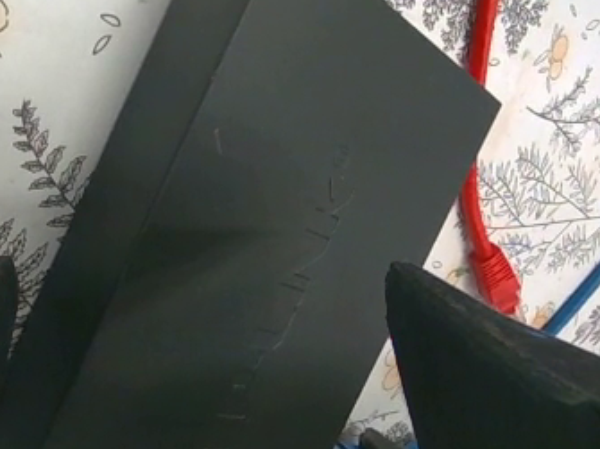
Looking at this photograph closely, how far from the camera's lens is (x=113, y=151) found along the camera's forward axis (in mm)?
148

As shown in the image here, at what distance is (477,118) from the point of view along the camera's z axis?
20.2 centimetres

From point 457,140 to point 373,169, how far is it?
34 millimetres

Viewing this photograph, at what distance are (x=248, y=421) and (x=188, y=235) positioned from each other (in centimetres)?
5.9

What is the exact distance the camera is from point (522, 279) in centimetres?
31.6

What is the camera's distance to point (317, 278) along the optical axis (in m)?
0.18

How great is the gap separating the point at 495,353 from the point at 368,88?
8.4cm

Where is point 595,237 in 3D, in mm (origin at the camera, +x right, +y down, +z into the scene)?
(138, 5, 351)

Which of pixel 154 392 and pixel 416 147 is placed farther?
pixel 416 147

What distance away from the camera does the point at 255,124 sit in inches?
5.78

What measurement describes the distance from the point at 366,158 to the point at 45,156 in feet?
0.25

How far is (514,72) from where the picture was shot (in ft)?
0.83

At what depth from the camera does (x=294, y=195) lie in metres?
0.16

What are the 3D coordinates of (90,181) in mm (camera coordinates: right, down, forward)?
(-46, -9, 151)

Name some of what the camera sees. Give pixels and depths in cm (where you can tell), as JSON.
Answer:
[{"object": "red cable", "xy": [482, 24]}, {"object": "switch", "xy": [237, 292], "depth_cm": 16.0}]

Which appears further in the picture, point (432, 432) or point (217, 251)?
point (217, 251)

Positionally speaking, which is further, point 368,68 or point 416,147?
point 416,147

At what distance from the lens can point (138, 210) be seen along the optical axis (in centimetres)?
13.8
